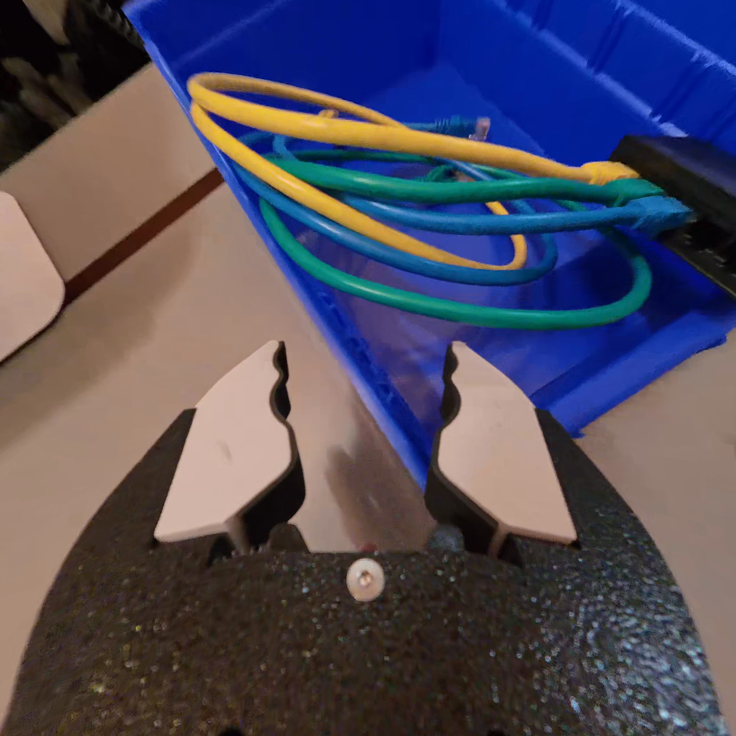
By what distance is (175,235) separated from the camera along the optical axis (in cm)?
25.1

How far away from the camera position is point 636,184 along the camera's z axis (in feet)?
0.399

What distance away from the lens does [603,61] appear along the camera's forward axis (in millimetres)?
167

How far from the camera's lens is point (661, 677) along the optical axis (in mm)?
43

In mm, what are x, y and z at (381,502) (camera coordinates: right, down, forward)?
(8, 80, 184)

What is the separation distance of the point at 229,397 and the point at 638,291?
0.147 m

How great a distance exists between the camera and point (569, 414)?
0.443 feet

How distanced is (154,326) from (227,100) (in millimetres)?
182

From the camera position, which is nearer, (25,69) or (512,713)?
(512,713)

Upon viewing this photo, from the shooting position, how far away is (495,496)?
0.066 metres

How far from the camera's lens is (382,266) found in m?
0.218

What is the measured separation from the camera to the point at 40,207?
276 mm

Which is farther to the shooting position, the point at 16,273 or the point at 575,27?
the point at 16,273

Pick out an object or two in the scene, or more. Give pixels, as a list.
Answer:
- blue bin (398,418)

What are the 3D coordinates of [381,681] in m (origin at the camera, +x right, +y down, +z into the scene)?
(0.002, 0.040, 0.039)

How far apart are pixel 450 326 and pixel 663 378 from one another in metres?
0.124

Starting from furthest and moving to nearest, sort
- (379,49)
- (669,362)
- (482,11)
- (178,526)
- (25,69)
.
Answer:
(25,69) > (379,49) > (482,11) > (669,362) > (178,526)

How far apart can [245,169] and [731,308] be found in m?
0.212
